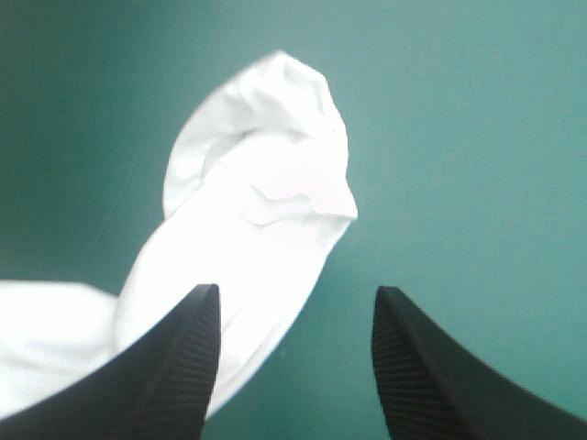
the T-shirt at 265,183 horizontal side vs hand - Left.
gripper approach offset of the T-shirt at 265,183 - 4.0 inches.
